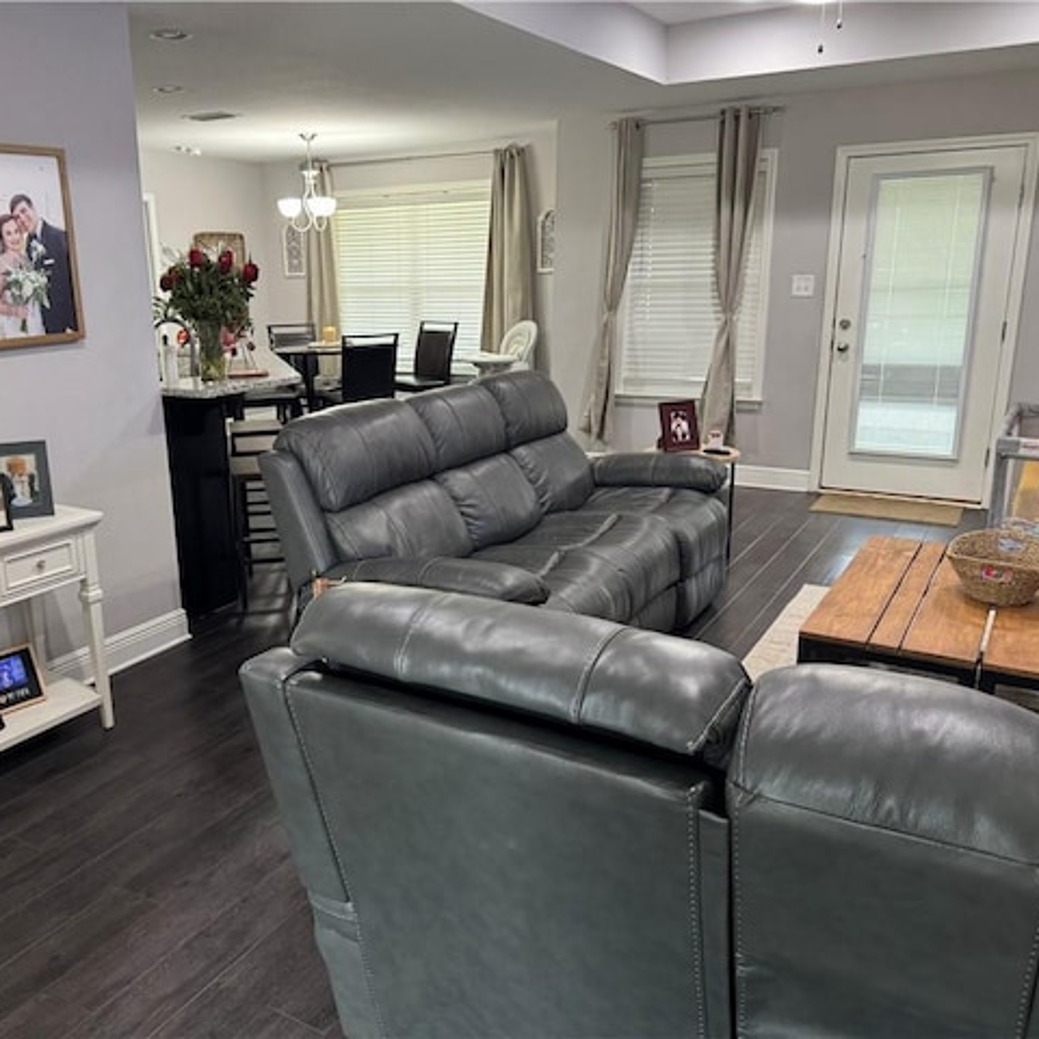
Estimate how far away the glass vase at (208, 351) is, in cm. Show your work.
Endpoints: (208, 321), (216, 382)
Actual size ≈ 26.3 cm
Size in pixels = √((216 − 208)² + (382 − 321)²) = 62 px
Focal length ≈ 960 px
Distance from the camera = focal length × actual size / size in pixels = 960 × 26.3 / 62 = 407.2 cm
